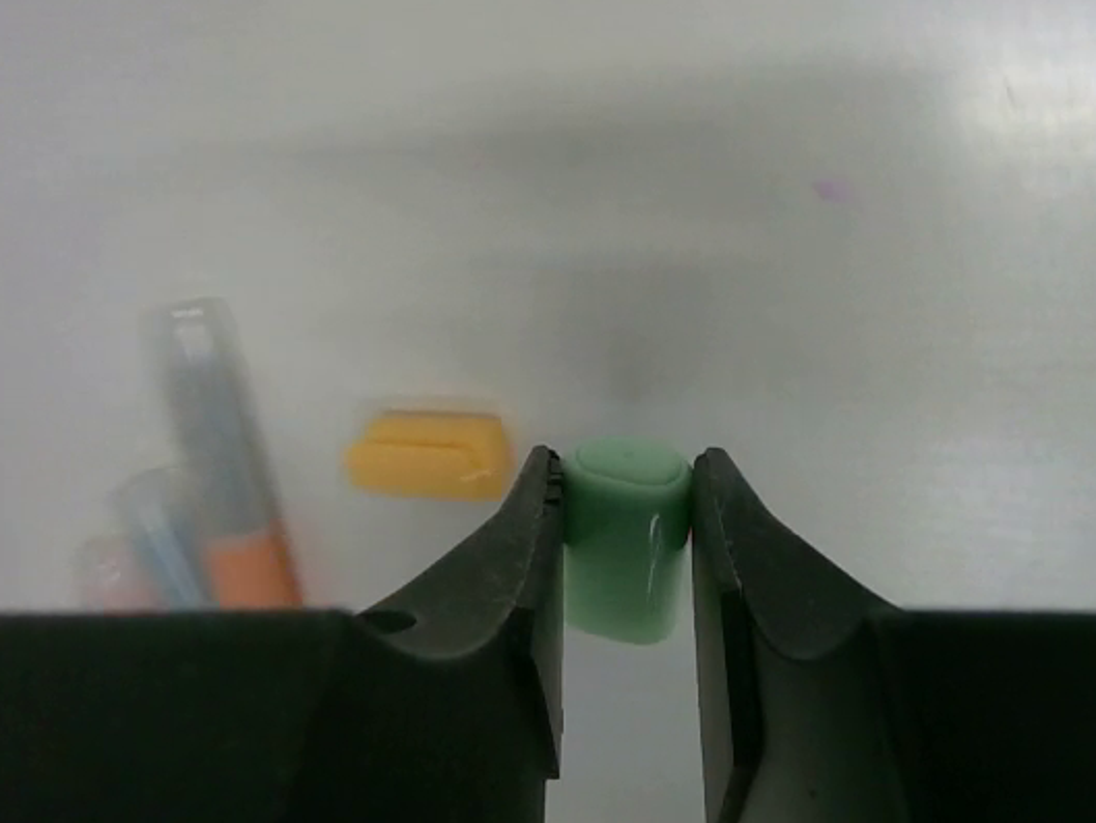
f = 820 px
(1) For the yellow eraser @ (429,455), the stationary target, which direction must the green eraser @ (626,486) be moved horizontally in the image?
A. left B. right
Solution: A.
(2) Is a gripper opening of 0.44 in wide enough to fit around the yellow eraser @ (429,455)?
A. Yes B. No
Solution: B.
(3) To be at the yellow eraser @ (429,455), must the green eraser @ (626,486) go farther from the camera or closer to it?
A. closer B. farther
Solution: B.
